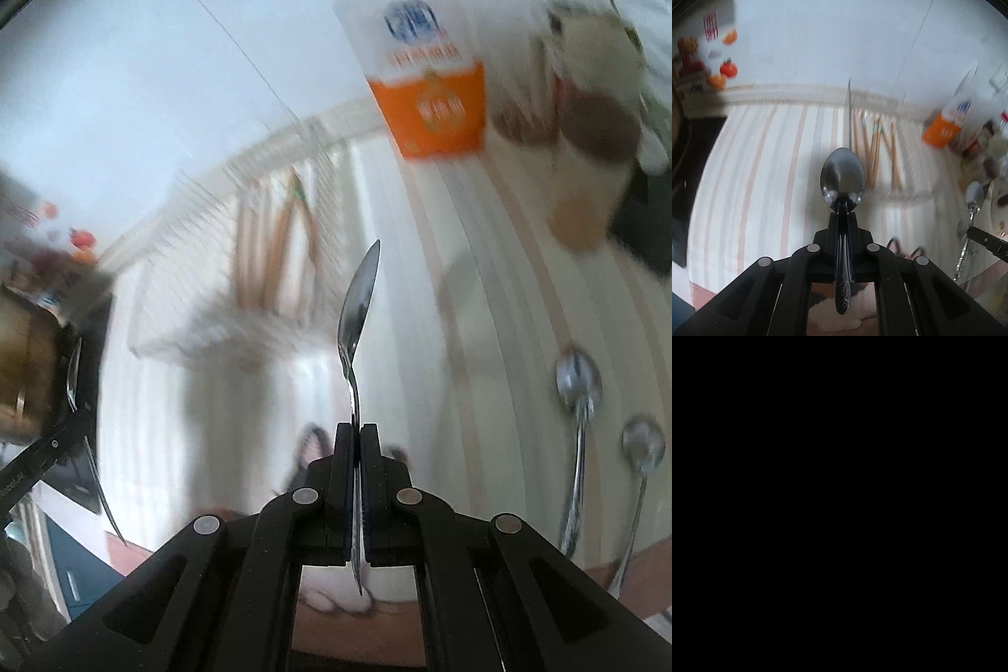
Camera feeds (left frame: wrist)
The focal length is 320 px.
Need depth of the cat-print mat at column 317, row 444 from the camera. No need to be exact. 24cm or so.
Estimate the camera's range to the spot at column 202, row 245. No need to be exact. Around 39cm.
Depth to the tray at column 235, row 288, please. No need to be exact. Its depth is about 34cm.
